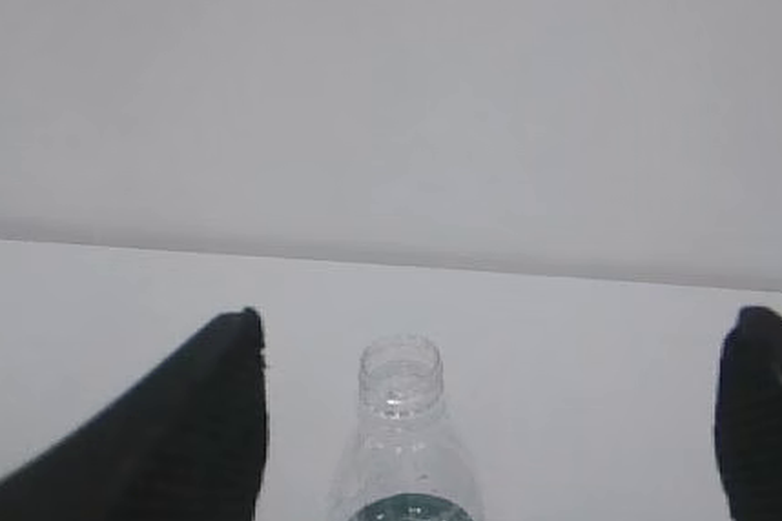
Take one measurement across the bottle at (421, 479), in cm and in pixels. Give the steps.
Actual size ≈ 5.1 cm
Endpoints: (334, 479), (474, 479)
Size in the image = 474 - 334 = 140 px
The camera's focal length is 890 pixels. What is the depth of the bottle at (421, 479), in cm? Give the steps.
Distance from the camera = focal length · actual size / size in the image = 890 · 5.1 / 140 = 32.4 cm
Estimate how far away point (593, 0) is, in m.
0.56
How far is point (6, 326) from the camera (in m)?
0.59
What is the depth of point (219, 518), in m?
0.10
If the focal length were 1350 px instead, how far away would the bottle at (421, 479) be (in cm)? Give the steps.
Distance from the camera = focal length · actual size / size in the image = 1350 · 5.1 / 140 = 49.2 cm
